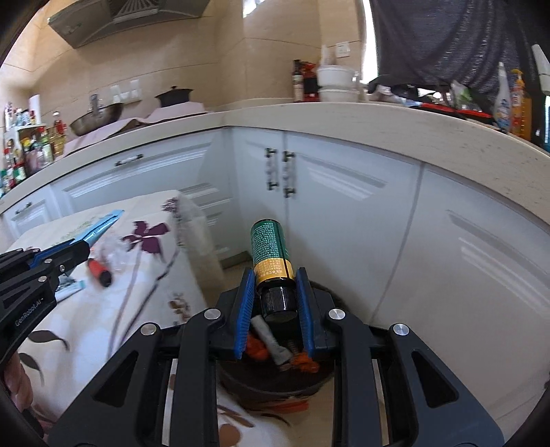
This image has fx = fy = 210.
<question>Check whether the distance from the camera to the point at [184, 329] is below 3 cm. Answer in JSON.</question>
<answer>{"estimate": false}</answer>
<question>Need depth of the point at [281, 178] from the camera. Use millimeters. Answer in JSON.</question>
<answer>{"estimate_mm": 563}</answer>
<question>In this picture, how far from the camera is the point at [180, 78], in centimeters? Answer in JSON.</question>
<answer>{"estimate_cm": 99.9}</answer>
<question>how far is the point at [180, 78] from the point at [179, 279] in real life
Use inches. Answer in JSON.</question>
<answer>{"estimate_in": 49.4}</answer>
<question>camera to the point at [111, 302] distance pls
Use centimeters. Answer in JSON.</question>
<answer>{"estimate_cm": 18.6}</answer>
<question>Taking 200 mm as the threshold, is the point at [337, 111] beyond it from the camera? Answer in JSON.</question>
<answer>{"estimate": true}</answer>
